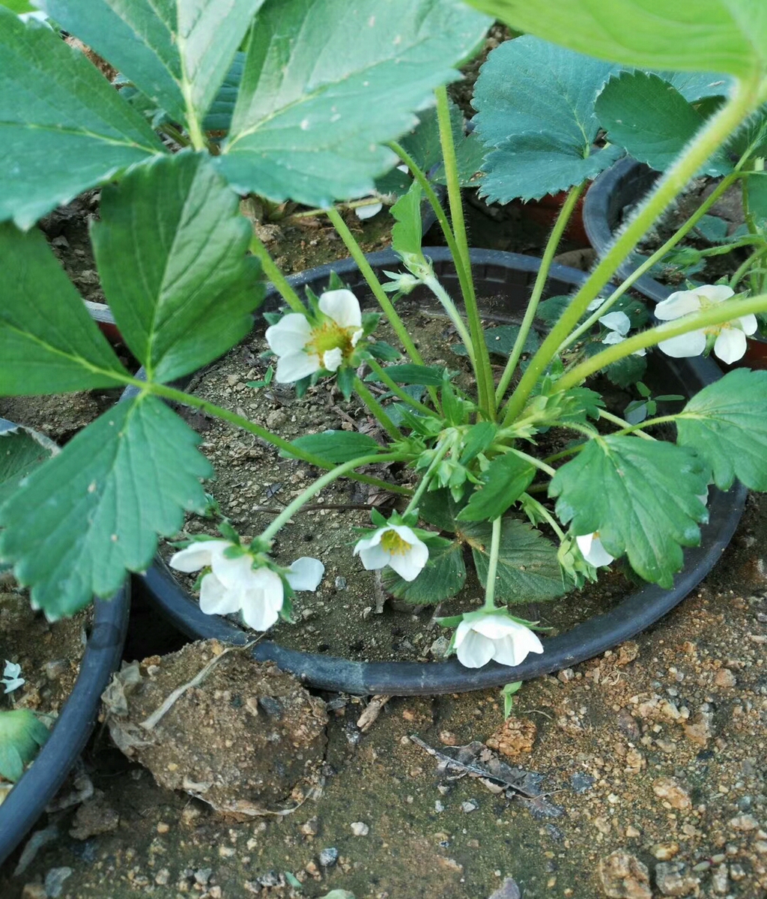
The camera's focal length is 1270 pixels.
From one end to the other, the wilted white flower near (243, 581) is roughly 1.7 in.
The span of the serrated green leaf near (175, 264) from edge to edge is 2.3 in.
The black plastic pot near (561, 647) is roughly 7.1 in across.
